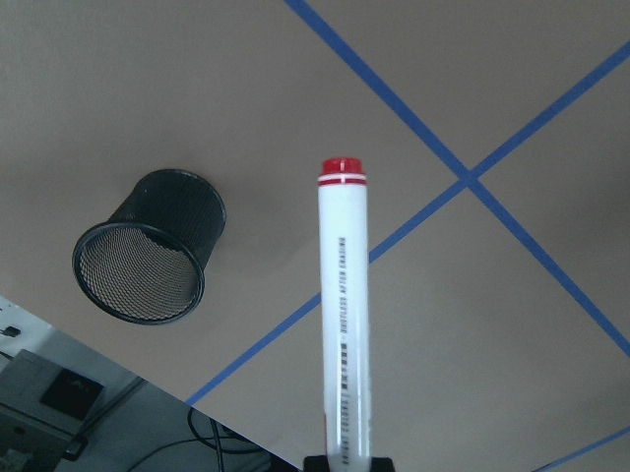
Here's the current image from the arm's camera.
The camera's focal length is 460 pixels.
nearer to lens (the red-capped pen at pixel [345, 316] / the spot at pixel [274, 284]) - The red-capped pen at pixel [345, 316].
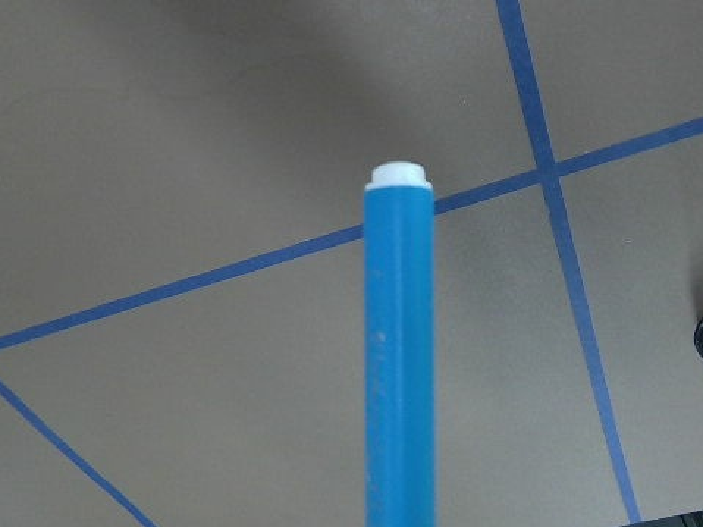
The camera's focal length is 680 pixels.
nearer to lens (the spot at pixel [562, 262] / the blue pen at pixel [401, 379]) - The blue pen at pixel [401, 379].
